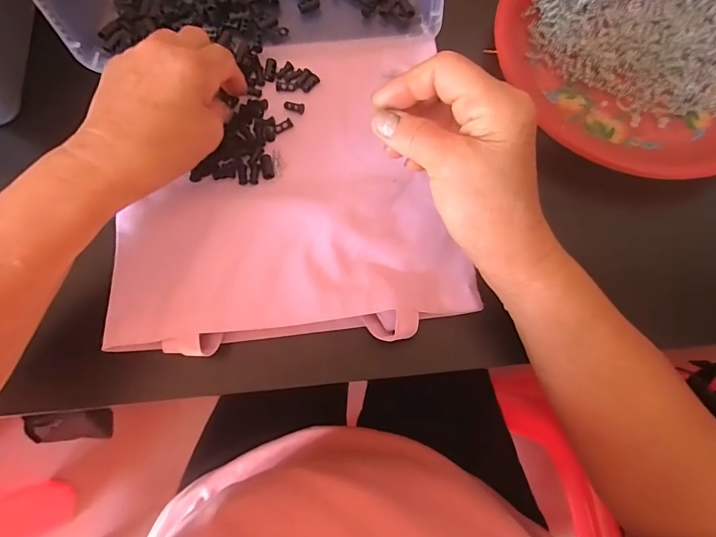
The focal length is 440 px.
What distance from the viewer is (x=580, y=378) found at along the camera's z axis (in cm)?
24.3

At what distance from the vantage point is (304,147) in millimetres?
353

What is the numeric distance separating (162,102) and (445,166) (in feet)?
0.561

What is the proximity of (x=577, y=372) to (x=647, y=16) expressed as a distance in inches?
12.71

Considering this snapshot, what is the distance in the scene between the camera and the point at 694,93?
1.097 feet

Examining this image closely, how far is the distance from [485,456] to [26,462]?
0.973m

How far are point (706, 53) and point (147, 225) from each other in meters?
0.467

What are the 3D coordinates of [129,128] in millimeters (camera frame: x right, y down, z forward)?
(-129, -80, 256)

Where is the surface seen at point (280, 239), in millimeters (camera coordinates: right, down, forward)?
(-55, -21, 319)

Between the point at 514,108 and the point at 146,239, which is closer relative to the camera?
the point at 514,108

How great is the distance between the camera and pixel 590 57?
0.348m

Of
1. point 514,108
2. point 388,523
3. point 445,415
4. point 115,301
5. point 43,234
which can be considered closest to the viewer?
point 514,108

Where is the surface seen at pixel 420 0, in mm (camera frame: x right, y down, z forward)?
(53, -225, 357)

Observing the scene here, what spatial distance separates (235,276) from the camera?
311 mm

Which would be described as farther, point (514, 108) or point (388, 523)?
point (388, 523)

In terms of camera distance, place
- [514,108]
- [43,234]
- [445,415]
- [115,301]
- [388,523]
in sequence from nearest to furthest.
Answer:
[514,108]
[43,234]
[388,523]
[115,301]
[445,415]

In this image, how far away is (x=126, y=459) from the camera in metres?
1.045

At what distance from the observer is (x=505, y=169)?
21.1 cm

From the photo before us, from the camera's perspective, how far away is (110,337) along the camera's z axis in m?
0.310

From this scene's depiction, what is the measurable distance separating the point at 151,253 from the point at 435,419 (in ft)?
1.223

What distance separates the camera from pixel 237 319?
299mm

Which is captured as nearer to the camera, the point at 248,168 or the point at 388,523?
the point at 388,523

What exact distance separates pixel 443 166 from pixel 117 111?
19.2 centimetres
